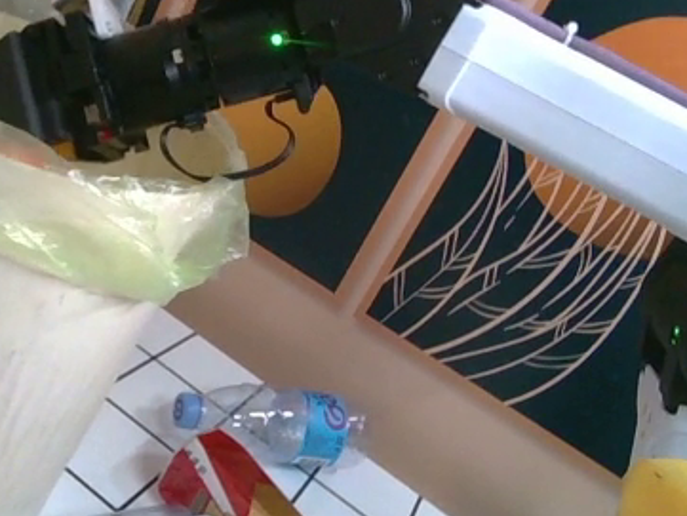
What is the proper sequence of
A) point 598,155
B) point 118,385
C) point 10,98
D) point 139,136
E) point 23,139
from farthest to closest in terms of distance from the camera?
point 118,385 → point 139,136 → point 598,155 → point 10,98 → point 23,139

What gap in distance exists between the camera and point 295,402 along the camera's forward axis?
71.9 centimetres

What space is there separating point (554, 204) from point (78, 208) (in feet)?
1.873

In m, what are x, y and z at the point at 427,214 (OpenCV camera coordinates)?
(0.088, -0.048, 0.830)

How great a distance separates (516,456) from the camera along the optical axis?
2.797ft

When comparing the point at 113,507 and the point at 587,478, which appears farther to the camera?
the point at 587,478

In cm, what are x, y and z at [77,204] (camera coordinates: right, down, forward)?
(-11.9, -2.4, 32.4)

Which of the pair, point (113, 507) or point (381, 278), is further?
point (381, 278)

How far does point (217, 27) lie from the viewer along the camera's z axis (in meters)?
0.393

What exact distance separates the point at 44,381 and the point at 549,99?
11.82 inches

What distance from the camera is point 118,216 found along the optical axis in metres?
0.337

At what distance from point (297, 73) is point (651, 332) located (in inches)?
10.38

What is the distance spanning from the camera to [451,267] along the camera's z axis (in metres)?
0.834

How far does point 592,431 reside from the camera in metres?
0.825

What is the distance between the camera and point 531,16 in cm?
39.8

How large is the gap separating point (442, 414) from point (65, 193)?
62.7cm

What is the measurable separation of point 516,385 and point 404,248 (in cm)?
18.6

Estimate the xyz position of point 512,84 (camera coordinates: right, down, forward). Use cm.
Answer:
(8.4, -8.8, 39.0)

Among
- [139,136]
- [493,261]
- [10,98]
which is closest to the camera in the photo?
[10,98]

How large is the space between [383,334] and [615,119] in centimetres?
50.9

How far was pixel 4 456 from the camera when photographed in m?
0.409

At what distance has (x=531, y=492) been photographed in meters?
0.855

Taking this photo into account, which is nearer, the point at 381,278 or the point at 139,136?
the point at 139,136
